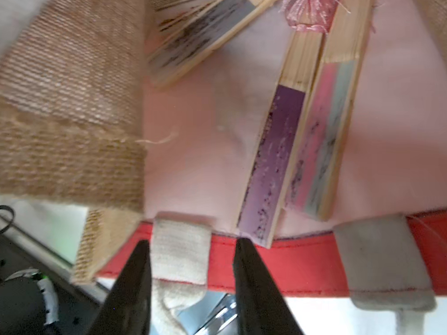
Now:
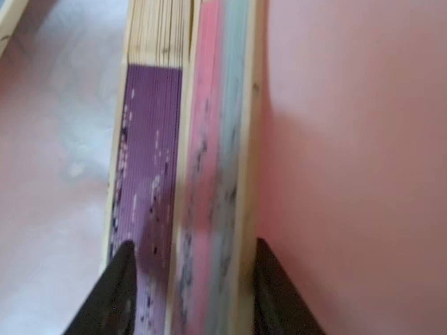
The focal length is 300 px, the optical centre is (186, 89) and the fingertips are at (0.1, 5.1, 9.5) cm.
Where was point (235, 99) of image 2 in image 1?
[338, 105]
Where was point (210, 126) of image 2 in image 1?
[321, 116]
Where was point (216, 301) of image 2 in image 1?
[317, 183]
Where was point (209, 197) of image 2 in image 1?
[317, 144]
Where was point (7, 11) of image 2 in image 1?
[222, 39]
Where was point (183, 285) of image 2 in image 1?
[295, 181]
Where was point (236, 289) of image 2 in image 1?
[330, 177]
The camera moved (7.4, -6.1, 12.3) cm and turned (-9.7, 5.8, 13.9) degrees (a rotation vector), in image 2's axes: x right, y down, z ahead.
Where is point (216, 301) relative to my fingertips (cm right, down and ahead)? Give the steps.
Match in image 1: (317, 183)
Lens distortion: small
Without the rotation = (317, 183) rotated by (9.7, -5.8, -13.9) degrees = (291, 99)
Disparity in y = 99 − 301 = -202 px
Pixels from centre = 99 − 89 = 10 px
Depth = (focal length × move down − pixels from centre × move ahead) ÷ disparity = (300 × (-6.1) − 10 × 12.3) ÷ (-202) = (-1830 − 123) ÷ (-202) = -1953 ÷ (-202) = 9.7 cm
Right of the camera ≈ 1.0 cm
Down from the camera ≈ 6.4 cm
Offset = (right, down, depth) − fingertips = (1.0, 6.4, 9.7) − (0.1, 5.1, 9.5) = (0.9, 1.3, 0.2) cm
If I closed now, would that point be between the fingertips? maybe
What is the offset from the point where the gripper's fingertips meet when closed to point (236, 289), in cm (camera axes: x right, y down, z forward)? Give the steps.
Match in image 1: (330, 177)
Lens distortion: small
Without the rotation = (330, 177) rotated by (9.7, -5.8, -13.9) degrees = (301, 91)
Disparity in y = 91 − 289 = -198 px
Pixels from centre = 91 − 89 = 2 px
Depth = (focal length × move down − pixels from centre × move ahead) ÷ disparity = (300 × (-6.1) − 2 × 12.3) ÷ (-198) = (-1830 − 24.6) ÷ (-198) = -1854.6 ÷ (-198) = 9.4 cm
Right of the camera ≈ 1.6 cm
Down from the camera ≈ 5.8 cm
Offset = (right, down, depth) − fingertips = (1.6, 5.8, 9.4) − (0.1, 5.1, 9.5) = (1.5, 0.7, -0.1) cm
If I closed now, would that point be between the fingertips? yes
